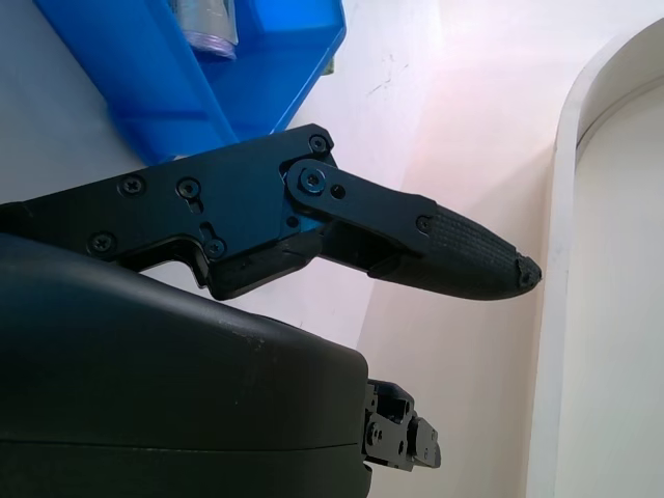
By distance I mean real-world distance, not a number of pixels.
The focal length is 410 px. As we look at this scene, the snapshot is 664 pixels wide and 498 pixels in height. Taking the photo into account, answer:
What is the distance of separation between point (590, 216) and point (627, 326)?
114 mm

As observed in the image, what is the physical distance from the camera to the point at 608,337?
1.263 ft

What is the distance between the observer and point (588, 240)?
41.5 centimetres

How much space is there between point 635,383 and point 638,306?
7.1 centimetres

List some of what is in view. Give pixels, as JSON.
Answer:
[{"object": "blue tray", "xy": [156, 92]}]

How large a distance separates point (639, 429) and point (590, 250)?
0.167m

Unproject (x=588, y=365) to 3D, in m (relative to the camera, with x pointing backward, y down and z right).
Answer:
(-0.385, 0.110, 0.236)

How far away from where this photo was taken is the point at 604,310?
39.3 cm

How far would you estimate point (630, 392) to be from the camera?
0.367 metres

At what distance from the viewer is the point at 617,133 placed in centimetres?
43.0

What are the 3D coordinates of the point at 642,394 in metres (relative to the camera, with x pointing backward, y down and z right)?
(-0.363, 0.130, 0.272)

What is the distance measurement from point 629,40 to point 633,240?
0.602 feet

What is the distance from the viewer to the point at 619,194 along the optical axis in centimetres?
41.5

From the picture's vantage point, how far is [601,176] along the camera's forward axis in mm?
426

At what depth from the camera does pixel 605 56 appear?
36.3 centimetres
